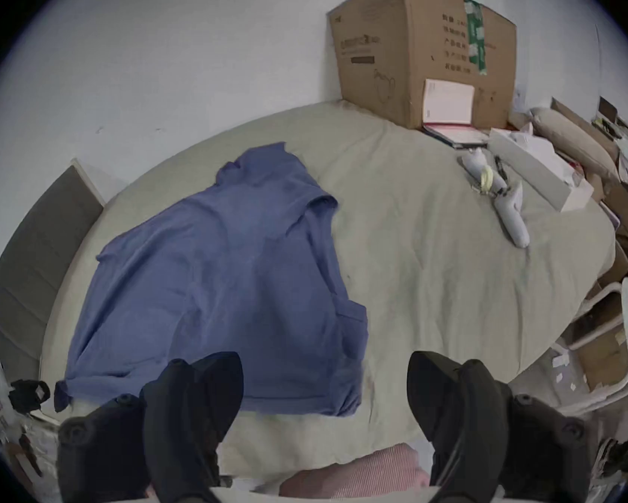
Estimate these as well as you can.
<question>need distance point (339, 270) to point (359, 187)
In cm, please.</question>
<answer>Approx. 17.4 centimetres</answer>
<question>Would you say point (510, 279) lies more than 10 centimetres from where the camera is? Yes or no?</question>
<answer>Yes</answer>
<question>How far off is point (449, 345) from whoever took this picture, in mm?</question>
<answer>Approx. 166 millimetres</answer>
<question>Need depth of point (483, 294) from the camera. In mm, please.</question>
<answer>Approx. 190 millimetres</answer>
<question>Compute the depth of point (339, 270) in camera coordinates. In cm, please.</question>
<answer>Approx. 24.6 centimetres</answer>
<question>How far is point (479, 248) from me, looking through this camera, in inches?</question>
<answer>Approx. 9.1 inches</answer>
